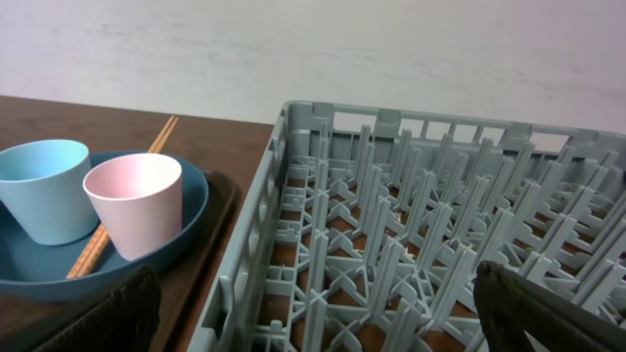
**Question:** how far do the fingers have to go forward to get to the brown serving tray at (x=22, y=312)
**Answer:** 10.9 centimetres

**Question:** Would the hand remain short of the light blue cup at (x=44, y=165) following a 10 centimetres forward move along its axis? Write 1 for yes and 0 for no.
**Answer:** 1

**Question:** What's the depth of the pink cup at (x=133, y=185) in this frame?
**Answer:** 30.4 centimetres

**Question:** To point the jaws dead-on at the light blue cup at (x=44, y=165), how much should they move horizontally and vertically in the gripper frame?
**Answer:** left: 25.8 centimetres, then down: 4.7 centimetres

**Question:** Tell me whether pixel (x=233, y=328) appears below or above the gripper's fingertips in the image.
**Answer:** below

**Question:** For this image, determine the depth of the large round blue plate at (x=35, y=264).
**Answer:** 28.6 centimetres

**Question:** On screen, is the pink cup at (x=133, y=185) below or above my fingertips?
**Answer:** above

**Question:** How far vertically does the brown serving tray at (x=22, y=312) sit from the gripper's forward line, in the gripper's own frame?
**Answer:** down: 13.3 centimetres

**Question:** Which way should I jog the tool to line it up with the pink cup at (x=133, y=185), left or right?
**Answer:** left

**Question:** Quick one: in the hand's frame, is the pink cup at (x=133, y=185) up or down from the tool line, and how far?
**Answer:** down: 6.4 centimetres

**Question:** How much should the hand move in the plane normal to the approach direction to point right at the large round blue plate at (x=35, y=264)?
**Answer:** left: 25.1 centimetres, then down: 12.2 centimetres

